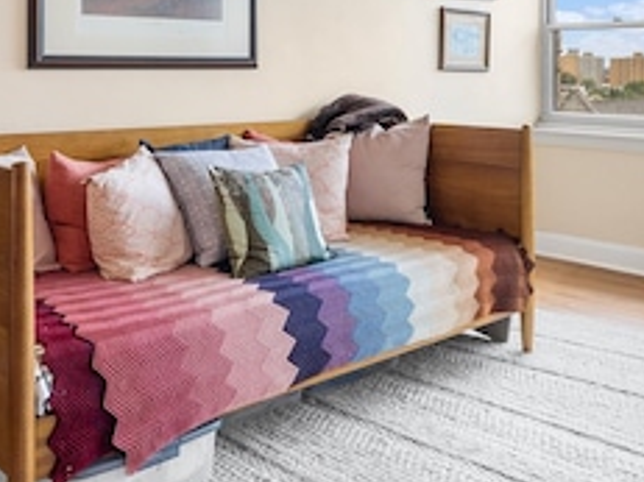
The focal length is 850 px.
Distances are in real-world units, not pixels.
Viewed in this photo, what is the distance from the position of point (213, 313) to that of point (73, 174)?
75cm

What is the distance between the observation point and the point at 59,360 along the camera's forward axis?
2.04 meters

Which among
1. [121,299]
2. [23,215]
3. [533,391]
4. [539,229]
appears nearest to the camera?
[23,215]

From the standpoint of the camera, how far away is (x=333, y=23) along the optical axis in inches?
152

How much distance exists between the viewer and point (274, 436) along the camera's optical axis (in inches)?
104

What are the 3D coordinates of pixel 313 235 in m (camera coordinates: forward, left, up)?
(2.86, 0.02, 0.03)

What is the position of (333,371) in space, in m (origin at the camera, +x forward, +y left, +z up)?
(2.66, -0.04, -0.38)

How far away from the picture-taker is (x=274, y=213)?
278 centimetres

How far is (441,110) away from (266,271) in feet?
6.90

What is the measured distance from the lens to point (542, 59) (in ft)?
16.3

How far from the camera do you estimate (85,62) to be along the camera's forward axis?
3031 mm

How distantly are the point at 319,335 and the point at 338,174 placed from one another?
36.2 inches

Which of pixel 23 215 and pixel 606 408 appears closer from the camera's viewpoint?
pixel 23 215

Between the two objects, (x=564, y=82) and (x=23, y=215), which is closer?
(x=23, y=215)

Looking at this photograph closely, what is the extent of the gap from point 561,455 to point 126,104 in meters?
1.95

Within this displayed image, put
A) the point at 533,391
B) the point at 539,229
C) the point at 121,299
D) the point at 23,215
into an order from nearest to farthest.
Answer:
1. the point at 23,215
2. the point at 121,299
3. the point at 533,391
4. the point at 539,229

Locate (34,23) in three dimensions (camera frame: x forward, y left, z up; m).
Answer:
(2.88, 0.98, 0.75)

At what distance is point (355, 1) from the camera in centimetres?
392

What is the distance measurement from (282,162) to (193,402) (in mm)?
1254

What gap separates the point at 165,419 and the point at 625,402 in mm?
1503

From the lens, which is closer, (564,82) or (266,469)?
(266,469)

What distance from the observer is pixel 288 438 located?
2.62 meters

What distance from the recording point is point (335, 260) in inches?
114
